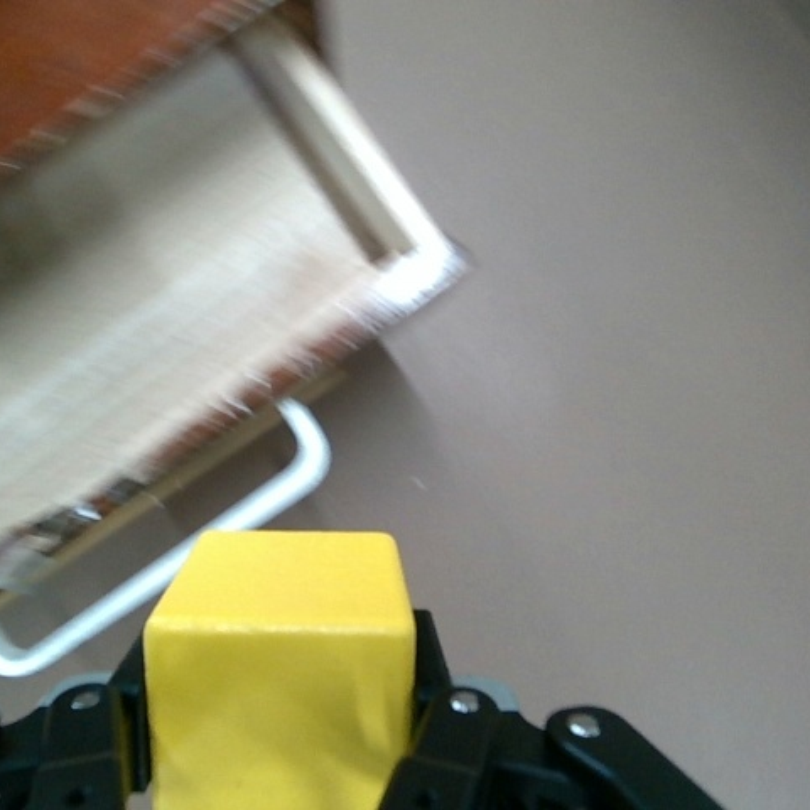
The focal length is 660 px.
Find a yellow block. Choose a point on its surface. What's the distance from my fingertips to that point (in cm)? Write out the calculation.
Where the fingertips would meet: at (296, 645), depth ~ 16.4 cm
Yellow block: at (280, 633), depth ~ 12.1 cm
Forward = object depth - fingertip depth = 12.1 - 16.4 = -4.3 cm
Right of the fingertips ~ 0.0 cm
Down from the fingertips ~ -1.8 cm
Total distance = sqrt(forward**2 + right**2 + down**2) = sqrt((-4.3)**2 + 0.0**2 + (-1.8)**2) = 4.7 cm
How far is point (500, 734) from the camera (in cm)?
10.8
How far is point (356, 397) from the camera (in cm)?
41.2
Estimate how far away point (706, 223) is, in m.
0.410
